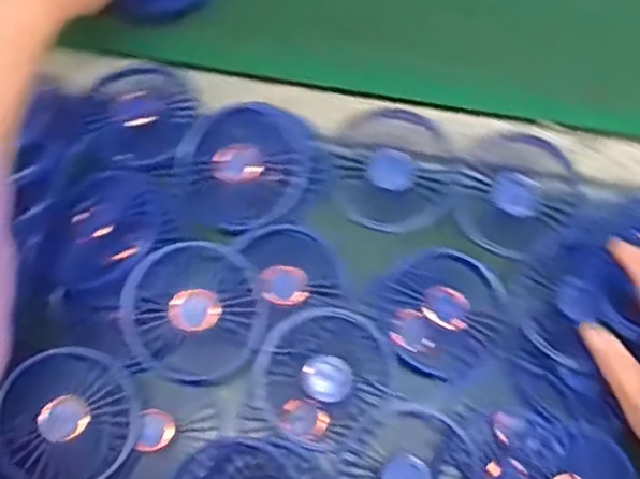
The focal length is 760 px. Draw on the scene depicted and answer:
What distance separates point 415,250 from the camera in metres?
0.528

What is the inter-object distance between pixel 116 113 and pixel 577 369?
0.358 metres

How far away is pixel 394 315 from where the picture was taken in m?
0.509

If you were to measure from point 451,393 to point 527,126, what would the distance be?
209 millimetres

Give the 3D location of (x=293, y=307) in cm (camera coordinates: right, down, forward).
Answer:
(-1.7, 4.5, 50.0)

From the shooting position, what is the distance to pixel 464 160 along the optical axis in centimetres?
55.0

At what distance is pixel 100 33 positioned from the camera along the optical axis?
1.870ft

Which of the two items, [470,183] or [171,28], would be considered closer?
[470,183]

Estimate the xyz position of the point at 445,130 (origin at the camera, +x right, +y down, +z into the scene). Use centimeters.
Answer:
(9.1, -7.9, 55.6)

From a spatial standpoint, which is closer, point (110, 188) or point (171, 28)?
point (110, 188)

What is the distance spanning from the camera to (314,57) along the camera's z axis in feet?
2.296

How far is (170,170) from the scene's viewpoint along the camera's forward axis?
52.8 cm

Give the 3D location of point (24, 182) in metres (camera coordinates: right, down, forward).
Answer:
(-0.191, -0.037, 0.492)

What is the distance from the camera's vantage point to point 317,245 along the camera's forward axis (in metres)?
0.522

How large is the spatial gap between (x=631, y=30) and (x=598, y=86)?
5.5 cm

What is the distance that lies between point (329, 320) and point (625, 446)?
0.198m

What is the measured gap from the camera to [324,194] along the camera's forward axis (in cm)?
53.5

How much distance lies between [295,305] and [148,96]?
187mm

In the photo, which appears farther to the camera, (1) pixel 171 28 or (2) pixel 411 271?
(1) pixel 171 28

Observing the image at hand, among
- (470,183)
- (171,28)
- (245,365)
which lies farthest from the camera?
(171,28)

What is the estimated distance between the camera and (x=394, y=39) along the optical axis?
2.341ft

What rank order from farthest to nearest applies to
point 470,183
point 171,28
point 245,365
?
point 171,28 → point 470,183 → point 245,365

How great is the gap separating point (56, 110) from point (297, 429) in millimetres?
269
